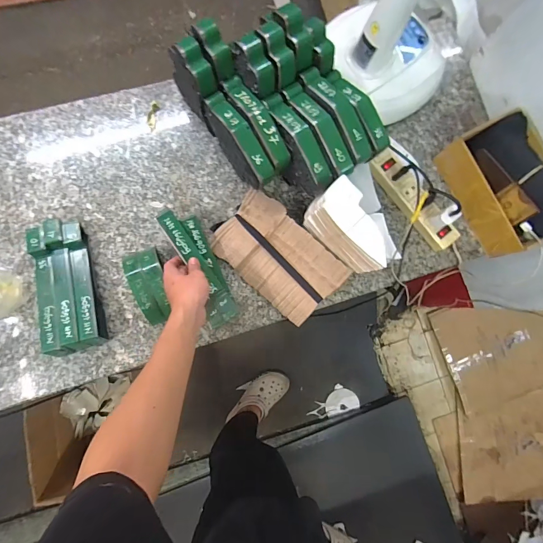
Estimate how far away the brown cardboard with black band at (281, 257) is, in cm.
65.8
